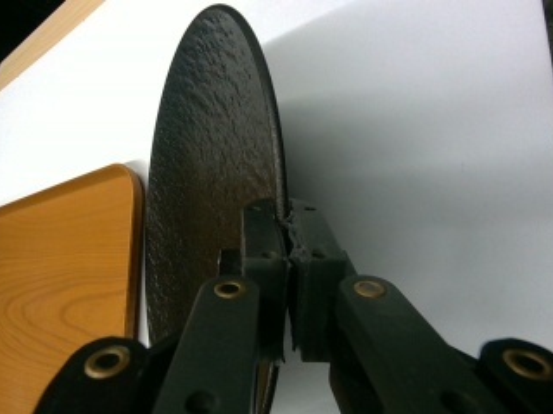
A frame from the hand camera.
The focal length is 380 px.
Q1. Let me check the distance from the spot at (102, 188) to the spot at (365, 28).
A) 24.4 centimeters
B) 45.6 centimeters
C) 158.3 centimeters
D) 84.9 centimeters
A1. A) 24.4 centimeters

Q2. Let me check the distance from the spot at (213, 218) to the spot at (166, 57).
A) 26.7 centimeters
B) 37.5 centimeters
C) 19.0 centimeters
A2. C) 19.0 centimeters

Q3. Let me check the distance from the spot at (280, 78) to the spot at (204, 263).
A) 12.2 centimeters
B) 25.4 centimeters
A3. A) 12.2 centimeters

